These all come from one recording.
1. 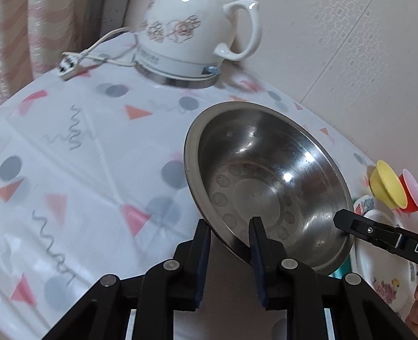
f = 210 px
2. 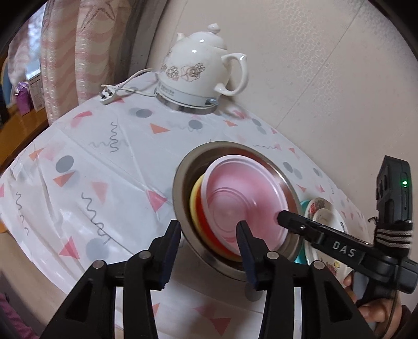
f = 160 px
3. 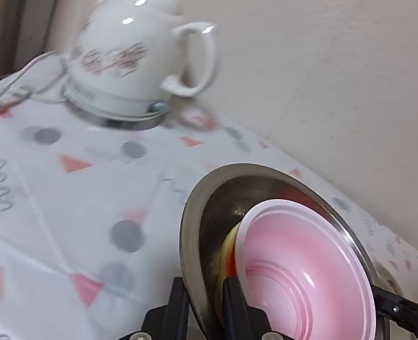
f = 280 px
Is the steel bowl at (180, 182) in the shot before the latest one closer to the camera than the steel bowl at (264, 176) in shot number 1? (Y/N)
Y
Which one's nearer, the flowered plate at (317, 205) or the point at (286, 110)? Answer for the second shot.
flowered plate at (317, 205)
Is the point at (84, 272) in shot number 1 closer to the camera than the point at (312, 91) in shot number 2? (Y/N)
Y
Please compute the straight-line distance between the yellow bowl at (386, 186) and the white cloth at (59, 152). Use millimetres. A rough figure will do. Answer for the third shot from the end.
480
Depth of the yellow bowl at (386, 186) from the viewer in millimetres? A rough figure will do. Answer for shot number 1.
276
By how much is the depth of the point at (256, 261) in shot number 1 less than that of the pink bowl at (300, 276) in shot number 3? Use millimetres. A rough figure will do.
94
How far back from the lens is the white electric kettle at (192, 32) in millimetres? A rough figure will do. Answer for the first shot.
230
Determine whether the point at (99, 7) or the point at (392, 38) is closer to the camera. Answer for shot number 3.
point at (99, 7)
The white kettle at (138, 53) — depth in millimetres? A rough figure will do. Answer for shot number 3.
279
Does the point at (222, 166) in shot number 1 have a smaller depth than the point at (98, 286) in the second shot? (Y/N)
N
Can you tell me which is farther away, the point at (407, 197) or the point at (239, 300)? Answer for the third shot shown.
point at (407, 197)
